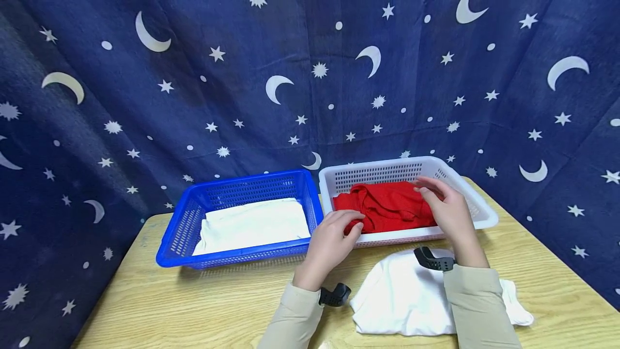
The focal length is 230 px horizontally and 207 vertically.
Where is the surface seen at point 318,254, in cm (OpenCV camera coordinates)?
(1.8, 14.9, 38.0)

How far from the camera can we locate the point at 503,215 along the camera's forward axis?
0.592 meters

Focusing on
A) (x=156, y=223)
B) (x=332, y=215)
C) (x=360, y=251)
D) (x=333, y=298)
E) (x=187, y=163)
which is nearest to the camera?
(x=333, y=298)

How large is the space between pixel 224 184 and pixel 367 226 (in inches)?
16.15

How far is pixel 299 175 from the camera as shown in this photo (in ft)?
2.136

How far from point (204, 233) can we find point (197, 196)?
125mm

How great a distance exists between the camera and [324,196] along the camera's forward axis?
561 millimetres

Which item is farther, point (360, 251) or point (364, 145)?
point (364, 145)

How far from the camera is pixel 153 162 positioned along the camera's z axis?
58.8cm

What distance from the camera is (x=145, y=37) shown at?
16.22 inches

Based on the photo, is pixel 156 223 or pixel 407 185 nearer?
pixel 407 185

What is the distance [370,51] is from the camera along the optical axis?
0.477m

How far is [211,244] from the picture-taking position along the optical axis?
0.549 metres

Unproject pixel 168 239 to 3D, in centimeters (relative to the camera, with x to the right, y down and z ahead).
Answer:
(-30.3, 15.4, 49.0)

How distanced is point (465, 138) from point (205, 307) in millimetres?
798

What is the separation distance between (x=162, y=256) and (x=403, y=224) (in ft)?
1.728

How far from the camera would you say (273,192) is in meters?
0.678

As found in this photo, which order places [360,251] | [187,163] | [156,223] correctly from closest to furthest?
[360,251]
[187,163]
[156,223]

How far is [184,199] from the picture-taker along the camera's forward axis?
1.946 feet

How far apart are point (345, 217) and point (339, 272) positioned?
6.25 inches

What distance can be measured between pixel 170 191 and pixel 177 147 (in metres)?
0.177

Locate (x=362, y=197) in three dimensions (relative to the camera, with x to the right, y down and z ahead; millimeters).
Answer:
(138, 65, 579)
